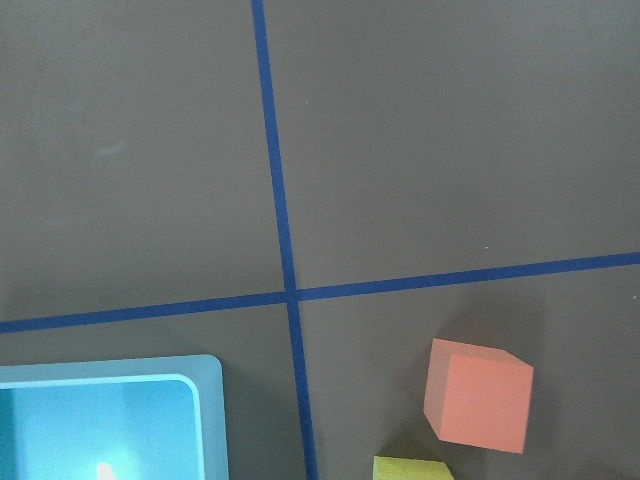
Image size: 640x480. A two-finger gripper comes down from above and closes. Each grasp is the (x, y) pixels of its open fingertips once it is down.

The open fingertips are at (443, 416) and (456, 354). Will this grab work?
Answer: No

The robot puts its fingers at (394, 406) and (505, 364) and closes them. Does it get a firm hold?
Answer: No

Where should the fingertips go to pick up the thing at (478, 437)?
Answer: [[431, 437], [516, 344]]

